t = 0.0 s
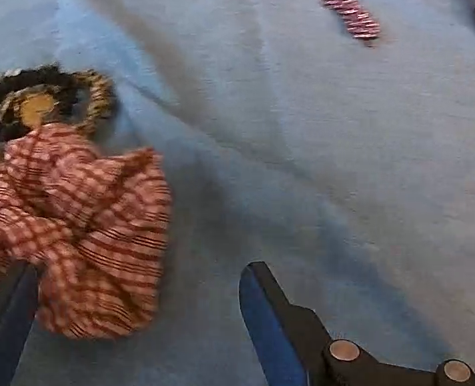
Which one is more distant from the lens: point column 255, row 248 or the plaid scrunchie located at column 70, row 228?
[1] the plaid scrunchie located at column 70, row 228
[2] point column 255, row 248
[2] point column 255, row 248
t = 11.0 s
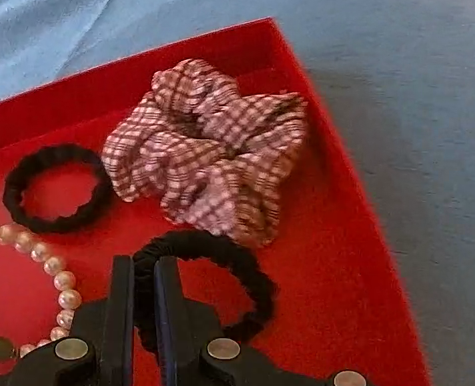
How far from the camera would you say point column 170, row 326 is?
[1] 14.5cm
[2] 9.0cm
[2] 9.0cm
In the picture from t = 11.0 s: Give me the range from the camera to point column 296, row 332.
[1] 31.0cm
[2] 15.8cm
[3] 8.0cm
[2] 15.8cm
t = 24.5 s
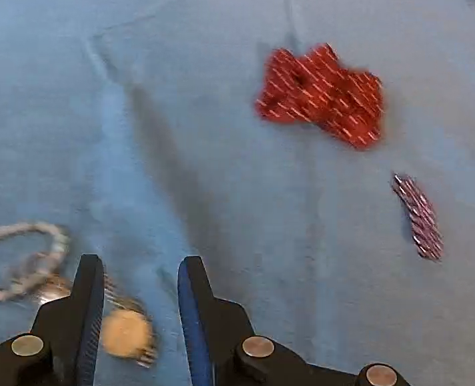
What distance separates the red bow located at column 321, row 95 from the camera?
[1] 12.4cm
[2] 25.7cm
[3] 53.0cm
[2] 25.7cm
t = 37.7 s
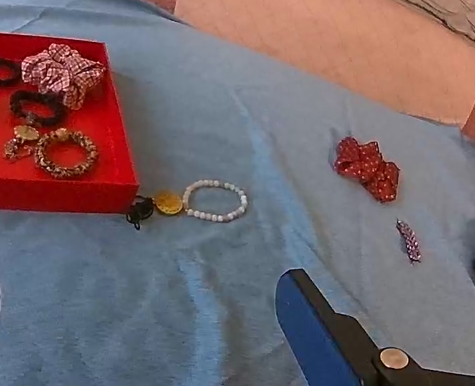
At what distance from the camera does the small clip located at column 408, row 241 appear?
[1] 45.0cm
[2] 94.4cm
[1] 45.0cm
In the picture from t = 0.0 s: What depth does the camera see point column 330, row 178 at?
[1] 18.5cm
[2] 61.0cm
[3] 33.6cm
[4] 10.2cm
[1] 18.5cm
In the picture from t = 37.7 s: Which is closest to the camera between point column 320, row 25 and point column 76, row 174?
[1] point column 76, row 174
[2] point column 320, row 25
[1] point column 76, row 174
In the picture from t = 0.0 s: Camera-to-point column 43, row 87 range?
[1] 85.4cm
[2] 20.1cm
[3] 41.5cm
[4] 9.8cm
[2] 20.1cm
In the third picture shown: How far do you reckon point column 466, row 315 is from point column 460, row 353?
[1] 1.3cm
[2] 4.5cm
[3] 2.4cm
[3] 2.4cm
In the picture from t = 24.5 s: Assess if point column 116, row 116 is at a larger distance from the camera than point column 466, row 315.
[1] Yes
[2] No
[1] Yes
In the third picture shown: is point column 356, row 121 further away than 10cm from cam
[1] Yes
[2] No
[1] Yes
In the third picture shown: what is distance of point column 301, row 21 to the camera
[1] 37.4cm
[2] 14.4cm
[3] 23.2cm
[1] 37.4cm
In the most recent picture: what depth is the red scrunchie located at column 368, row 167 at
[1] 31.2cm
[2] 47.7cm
[2] 47.7cm
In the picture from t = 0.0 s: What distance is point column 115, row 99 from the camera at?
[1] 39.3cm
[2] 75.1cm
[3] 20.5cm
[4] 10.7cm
[3] 20.5cm
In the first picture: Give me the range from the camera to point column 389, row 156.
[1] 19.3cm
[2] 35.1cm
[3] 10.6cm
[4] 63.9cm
[1] 19.3cm
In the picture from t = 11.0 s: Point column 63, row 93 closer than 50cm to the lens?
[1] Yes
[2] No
[1] Yes
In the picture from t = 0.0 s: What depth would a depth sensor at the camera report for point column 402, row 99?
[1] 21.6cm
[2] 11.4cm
[1] 21.6cm
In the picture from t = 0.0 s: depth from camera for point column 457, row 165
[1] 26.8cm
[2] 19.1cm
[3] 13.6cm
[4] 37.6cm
[2] 19.1cm
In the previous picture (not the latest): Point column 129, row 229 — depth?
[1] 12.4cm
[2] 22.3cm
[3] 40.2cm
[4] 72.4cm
[2] 22.3cm
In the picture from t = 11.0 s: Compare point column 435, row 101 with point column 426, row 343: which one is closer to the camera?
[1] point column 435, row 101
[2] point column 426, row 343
[2] point column 426, row 343
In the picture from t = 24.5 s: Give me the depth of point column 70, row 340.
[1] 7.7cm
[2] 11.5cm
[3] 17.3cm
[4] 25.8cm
[1] 7.7cm
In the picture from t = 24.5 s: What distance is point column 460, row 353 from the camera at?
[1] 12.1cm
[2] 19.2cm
[2] 19.2cm
